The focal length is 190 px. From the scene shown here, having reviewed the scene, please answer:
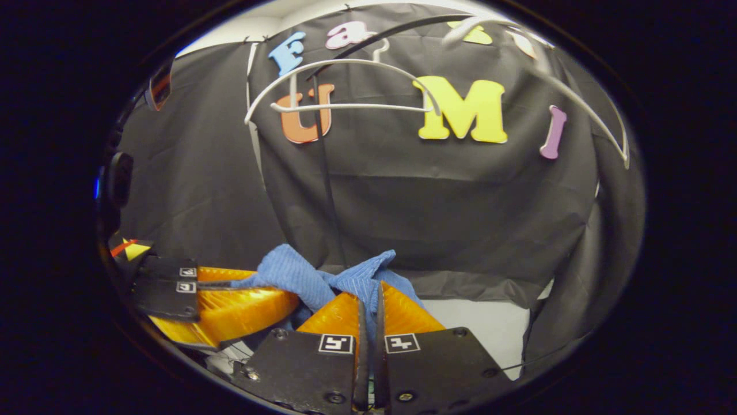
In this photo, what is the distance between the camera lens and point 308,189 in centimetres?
98.6

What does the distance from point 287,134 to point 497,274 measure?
157.5cm

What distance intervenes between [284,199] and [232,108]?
68.6cm

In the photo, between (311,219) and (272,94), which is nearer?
(272,94)

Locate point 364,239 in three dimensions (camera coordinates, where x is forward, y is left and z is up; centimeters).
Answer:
(111.4, -0.7, -9.4)

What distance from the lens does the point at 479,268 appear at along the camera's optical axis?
40.88 inches

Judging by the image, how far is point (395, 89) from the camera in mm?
543

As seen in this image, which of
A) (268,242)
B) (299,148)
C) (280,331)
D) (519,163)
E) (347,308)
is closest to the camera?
(280,331)

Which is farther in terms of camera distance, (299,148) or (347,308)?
(299,148)

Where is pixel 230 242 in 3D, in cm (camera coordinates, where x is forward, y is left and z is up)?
(79.9, 68.8, -10.4)

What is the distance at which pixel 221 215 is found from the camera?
0.711 metres

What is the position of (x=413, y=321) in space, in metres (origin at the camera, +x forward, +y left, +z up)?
(0.084, -0.026, -0.057)

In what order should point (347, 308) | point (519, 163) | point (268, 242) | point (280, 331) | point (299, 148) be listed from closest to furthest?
point (280, 331) < point (347, 308) < point (519, 163) < point (299, 148) < point (268, 242)

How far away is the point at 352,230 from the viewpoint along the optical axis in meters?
1.090

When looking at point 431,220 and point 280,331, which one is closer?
point 280,331

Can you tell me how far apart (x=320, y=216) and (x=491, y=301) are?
1418 mm

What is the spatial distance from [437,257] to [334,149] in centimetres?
88.7

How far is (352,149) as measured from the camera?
0.775 metres

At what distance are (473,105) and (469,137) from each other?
152mm

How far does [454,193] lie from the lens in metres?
0.752

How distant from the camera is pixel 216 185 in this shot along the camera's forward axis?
25.08 inches

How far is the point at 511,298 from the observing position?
0.978 meters

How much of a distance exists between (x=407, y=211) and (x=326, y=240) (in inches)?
24.50
